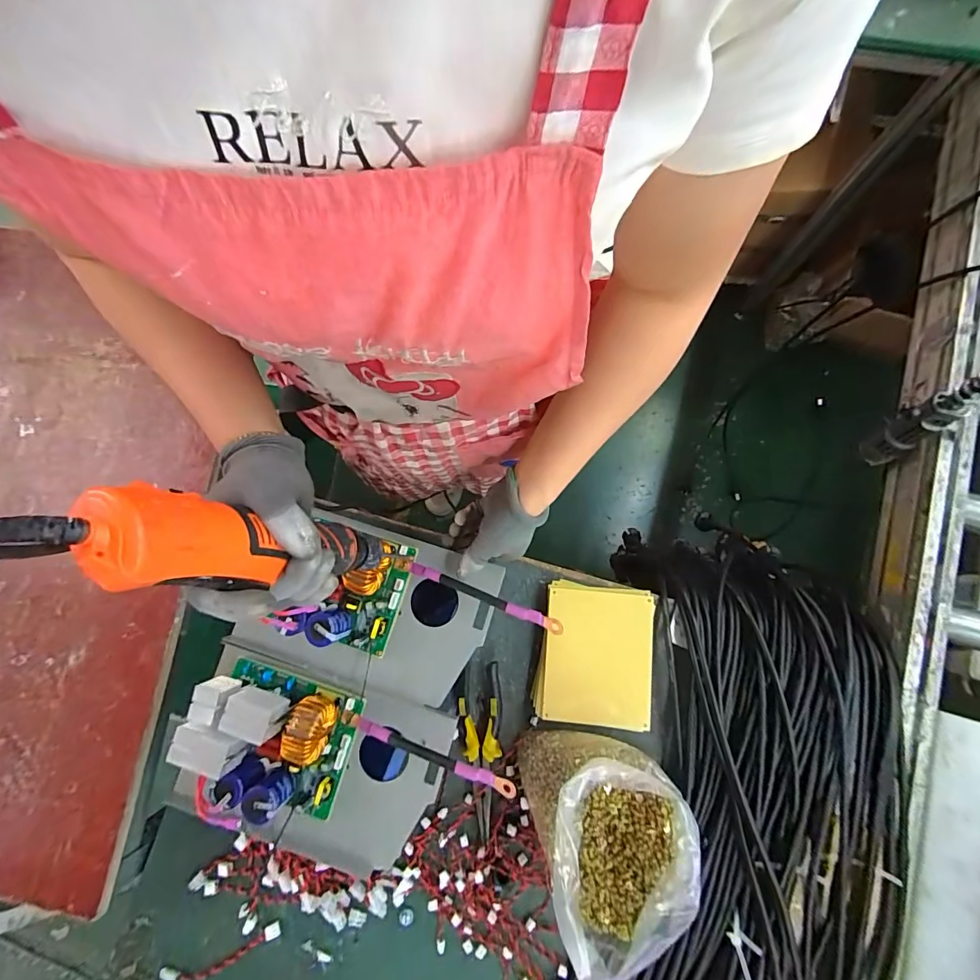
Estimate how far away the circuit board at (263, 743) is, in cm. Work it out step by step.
Edge pixels: (177, 727), (339, 784)
Physical span across the line of sight ≈ 17.1 cm
Span in pixels = sqrt((339 - 177)^2 + (784 - 727)^2) = 172 px
Focal length ≈ 450 px
Depth = focal length * physical span / span in pixels = 450 * 17.1 / 172 = 44.7 cm
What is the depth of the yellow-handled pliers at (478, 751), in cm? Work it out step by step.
Edge pixels: (478, 660), (484, 843)
Physical span across the line of sight ≈ 22.0 cm
Span in pixels = sqrt((484 - 478)^2 + (843 - 660)^2) = 183 px
Depth = focal length * physical span / span in pixels = 450 * 22.0 / 183 = 54.1 cm
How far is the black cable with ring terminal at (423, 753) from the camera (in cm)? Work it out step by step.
Edge pixels: (352, 720), (517, 793)
Physical span across the line of sight ≈ 18.0 cm
Span in pixels = sqrt((517 - 352)^2 + (793 - 720)^2) = 180 px
Depth = focal length * physical span / span in pixels = 450 * 18.0 / 180 = 45.0 cm
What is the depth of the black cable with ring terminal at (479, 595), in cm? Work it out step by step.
Edge pixels: (397, 562), (563, 629)
Physical span across the line of sight ≈ 18.9 cm
Span in pixels = sqrt((563 - 397)^2 + (629 - 562)^2) = 179 px
Depth = focal length * physical span / span in pixels = 450 * 18.9 / 179 = 47.5 cm
